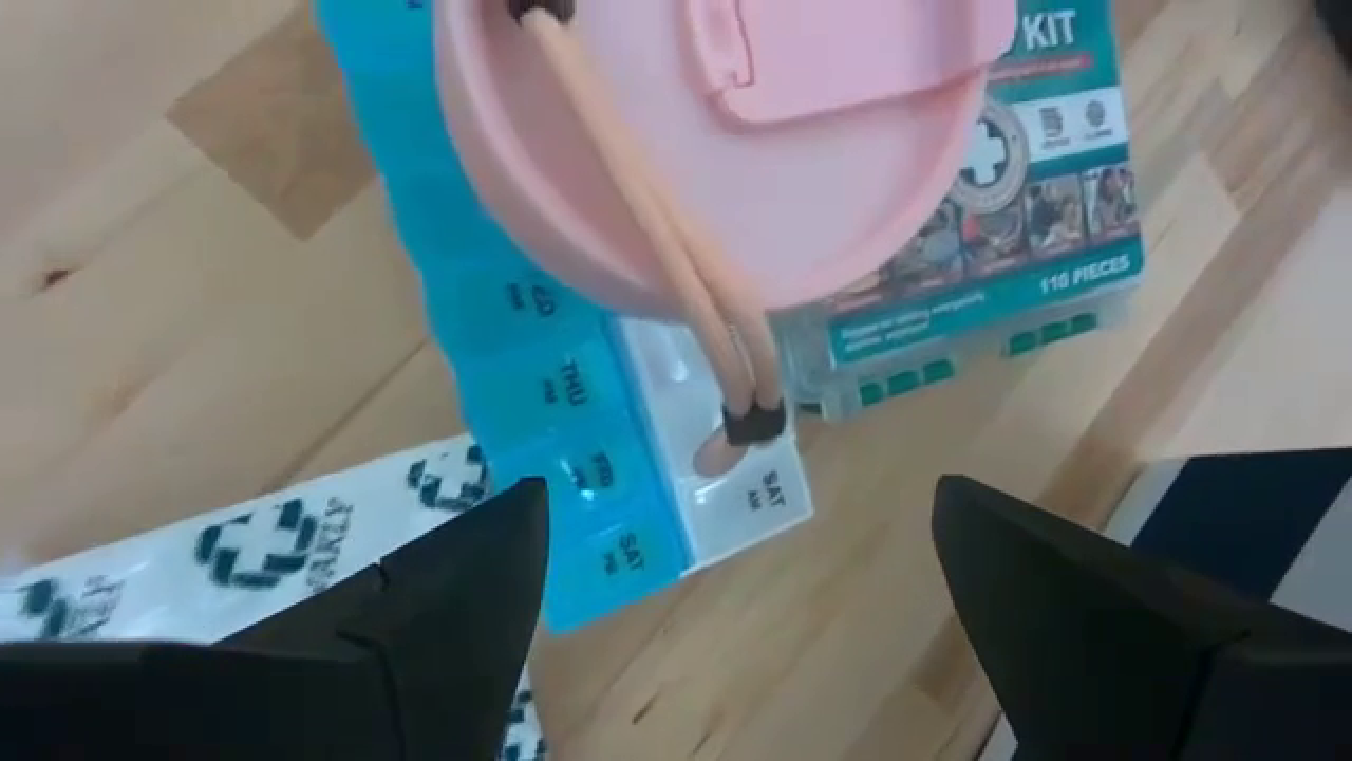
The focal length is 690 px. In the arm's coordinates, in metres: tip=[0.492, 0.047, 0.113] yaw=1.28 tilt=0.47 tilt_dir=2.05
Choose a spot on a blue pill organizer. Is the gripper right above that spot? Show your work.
Blue pill organizer: at (539, 402)
Going straight down, the gripper lands at: (606, 438)
Offset right in the image ≈ -0.019 m
Offset up in the image ≈ 0.010 m
Image right, in the arm's axes = (cos(yaw), sin(yaw)) = (cos(1.28), sin(1.28)) = (0.287, 0.958)
Image up, in the arm's axes = (-sin(yaw), cos(yaw)) = (-0.958, 0.287)
Move = offset right · image right + offset up · image up = -0.019 · (0.287, 0.958) + 0.010 · (-0.958, 0.287) = (-0.015, -0.015) m
Target = tip + move = (0.492, 0.047) + (-0.015, -0.015) = (0.477, 0.032) m
Distance to move = √((-0.015)² + (-0.015)²) = 0.021 m
Lined up (within 0.02 m)? 0.021 ≥ 0.02, so no
